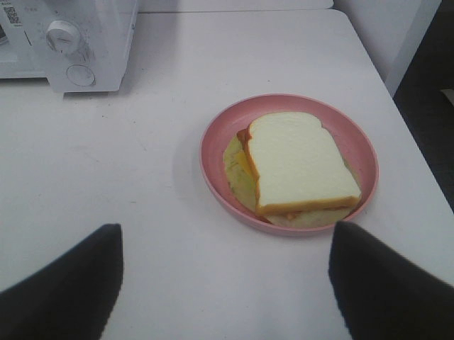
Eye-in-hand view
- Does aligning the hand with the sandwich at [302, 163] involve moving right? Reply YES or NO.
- YES
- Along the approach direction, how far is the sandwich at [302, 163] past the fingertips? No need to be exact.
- Around 254 mm
